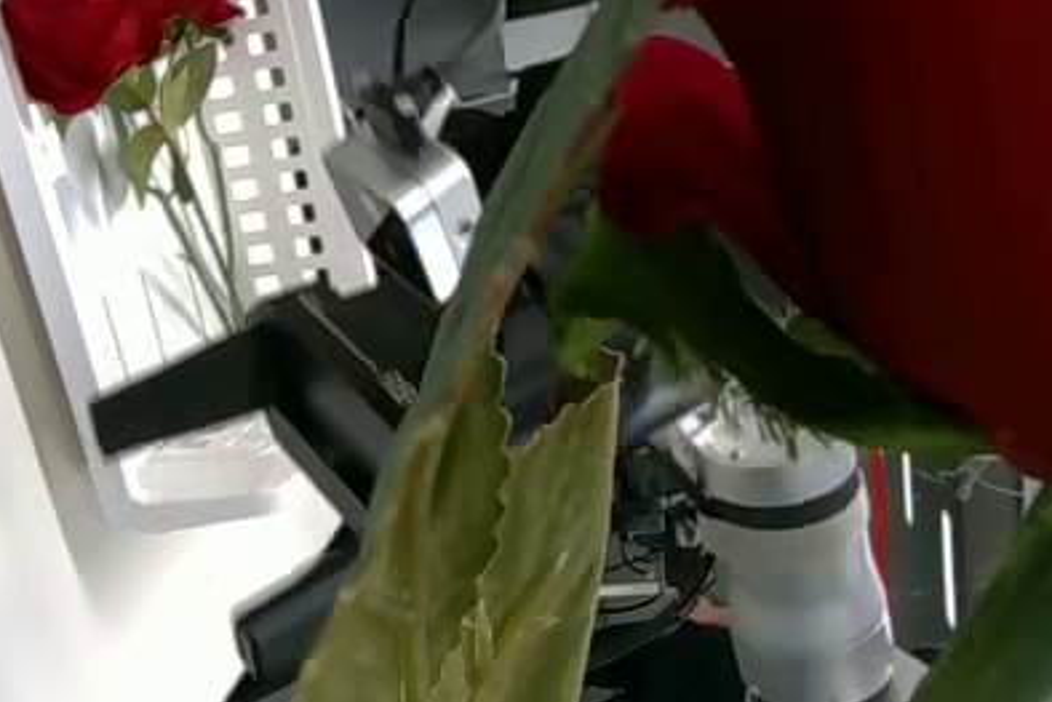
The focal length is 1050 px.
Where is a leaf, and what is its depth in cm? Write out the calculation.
Location: (180, 97)
Edge pixels: (160, 115), (215, 60)
Size in the image = sqrt((215 - 160)**2 + (115 - 60)**2) = 78 px
Real size ~ 4.8 cm
Depth = focal length * real size / size in the image = 1050 * 4.8 / 78 = 64.6 cm
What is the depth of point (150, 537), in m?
0.673
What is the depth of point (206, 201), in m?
0.771
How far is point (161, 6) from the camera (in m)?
0.568
